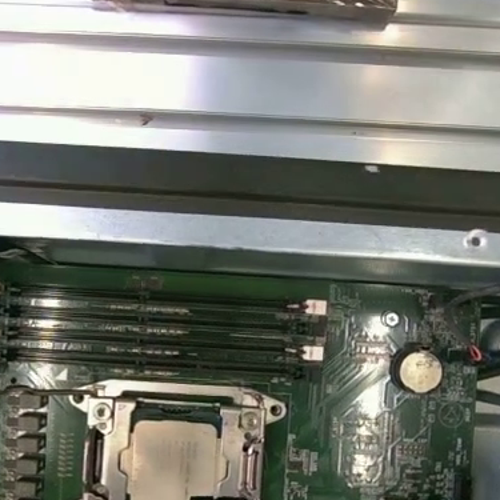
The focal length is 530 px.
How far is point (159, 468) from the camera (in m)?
0.25
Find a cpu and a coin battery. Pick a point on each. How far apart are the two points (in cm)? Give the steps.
Cpu: at (170, 468), depth: about 24.8 cm
Coin battery: at (419, 371), depth: about 24.9 cm
Offset across the image: about 12.6 cm
Depth offset = 24.9 - 24.8 = 0.1 cm
Distance = sqrt(offset across the image^2 + depth offset^2) = sqrt(12.6^2 + 0.1^2) = 12.6 cm
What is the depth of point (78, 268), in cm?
25.5
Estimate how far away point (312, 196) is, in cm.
10.4
